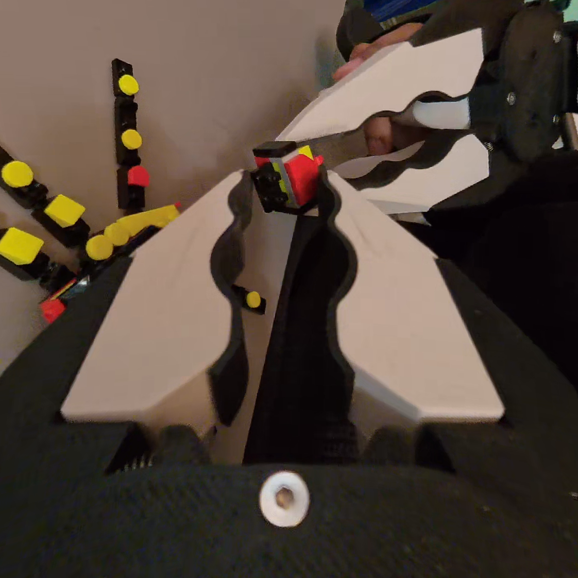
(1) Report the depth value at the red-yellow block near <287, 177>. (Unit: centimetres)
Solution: It's 13.6 cm away.
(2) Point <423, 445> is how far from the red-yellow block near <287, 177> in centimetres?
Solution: Around 9.4 cm, point to point.
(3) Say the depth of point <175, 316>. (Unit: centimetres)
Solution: 8.2 cm.
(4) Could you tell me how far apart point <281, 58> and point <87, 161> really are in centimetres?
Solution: Around 20.1 cm.
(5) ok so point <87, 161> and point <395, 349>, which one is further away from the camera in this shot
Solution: Point <87, 161> sits farther back.
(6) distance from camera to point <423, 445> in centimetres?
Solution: Roughly 6.9 cm.
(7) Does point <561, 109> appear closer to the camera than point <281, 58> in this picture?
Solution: Yes.
